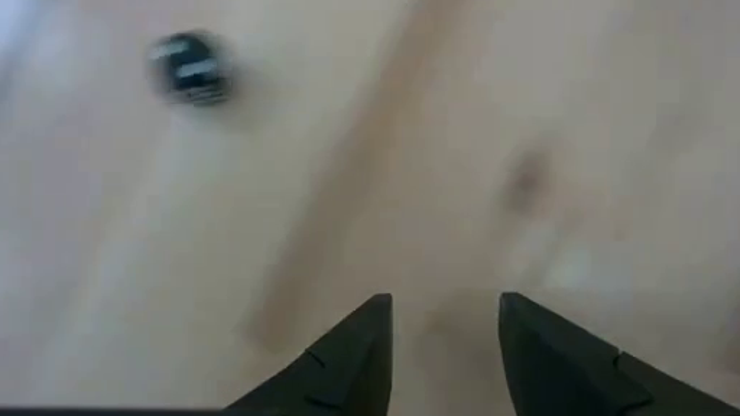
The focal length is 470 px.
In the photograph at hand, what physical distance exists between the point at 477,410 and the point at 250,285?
6.5 cm

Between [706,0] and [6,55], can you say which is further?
[6,55]

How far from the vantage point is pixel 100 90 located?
0.433 ft

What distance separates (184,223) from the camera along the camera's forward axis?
0.125 meters

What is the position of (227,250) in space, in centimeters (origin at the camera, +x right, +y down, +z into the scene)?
(-3.6, 1.1, 12.3)

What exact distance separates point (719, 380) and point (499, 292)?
57 mm

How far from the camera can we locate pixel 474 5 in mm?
123

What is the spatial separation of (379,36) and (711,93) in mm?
86

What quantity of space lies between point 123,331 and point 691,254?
145mm

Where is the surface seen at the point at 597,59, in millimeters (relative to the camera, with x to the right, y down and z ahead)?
(58, -38, 117)

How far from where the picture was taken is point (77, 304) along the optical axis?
0.126 meters

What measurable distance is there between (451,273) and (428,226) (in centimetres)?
1.3

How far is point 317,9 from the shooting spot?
0.127 metres

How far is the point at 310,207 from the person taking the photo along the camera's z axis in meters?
0.122

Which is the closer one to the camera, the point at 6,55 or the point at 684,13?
the point at 684,13

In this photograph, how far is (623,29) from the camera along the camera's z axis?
0.117 m

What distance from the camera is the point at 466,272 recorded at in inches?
4.53

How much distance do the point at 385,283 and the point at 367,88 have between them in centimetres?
5.1

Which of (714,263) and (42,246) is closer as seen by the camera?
(714,263)

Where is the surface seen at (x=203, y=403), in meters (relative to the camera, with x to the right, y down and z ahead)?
(-0.042, 0.050, 0.119)

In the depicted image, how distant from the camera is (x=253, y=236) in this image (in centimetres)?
12.3
